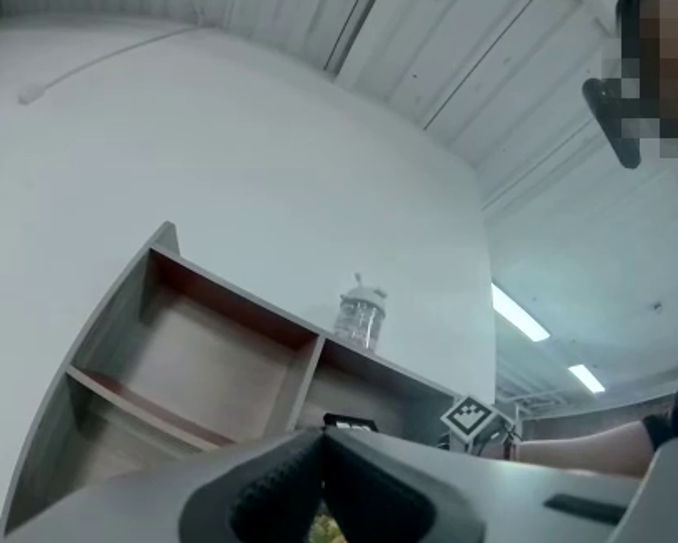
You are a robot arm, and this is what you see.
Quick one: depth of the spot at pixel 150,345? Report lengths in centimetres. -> It's 36.4 cm away.
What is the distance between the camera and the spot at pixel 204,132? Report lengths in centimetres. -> I'd say 67.6 cm.
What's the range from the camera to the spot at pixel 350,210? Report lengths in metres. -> I'd say 0.770 m.
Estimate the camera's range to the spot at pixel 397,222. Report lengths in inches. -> 33.5 in or so.
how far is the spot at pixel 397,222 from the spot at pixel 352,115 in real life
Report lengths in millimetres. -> roughly 677 mm
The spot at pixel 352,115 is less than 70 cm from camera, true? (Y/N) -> N
